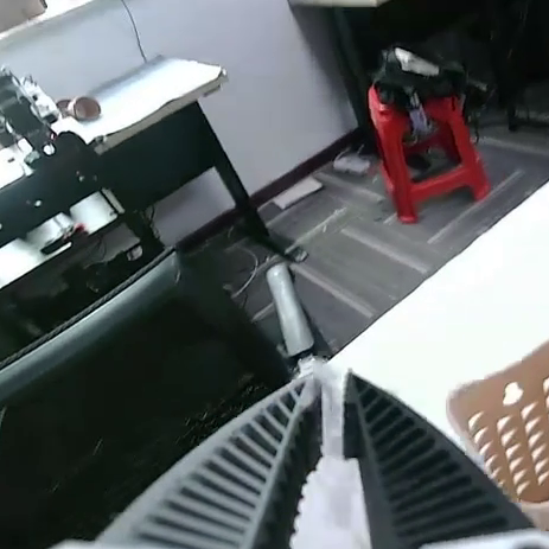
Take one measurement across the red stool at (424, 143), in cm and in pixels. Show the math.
True span ~ 31.2 cm
Endpoints: (382, 158), (468, 128)
Span in the image = sqrt((468 - 382)**2 + (158 - 128)**2) = 91 px
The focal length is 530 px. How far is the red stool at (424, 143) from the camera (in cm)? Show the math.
Distance from the camera = focal length * true span / span in the image = 530 * 31.2 / 91 = 181.7 cm
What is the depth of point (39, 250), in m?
1.206
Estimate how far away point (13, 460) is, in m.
0.538
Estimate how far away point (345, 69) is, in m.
2.216
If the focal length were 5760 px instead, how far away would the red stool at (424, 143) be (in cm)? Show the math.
Distance from the camera = focal length * true span / span in the image = 5760 * 31.2 / 91 = 1974.9 cm
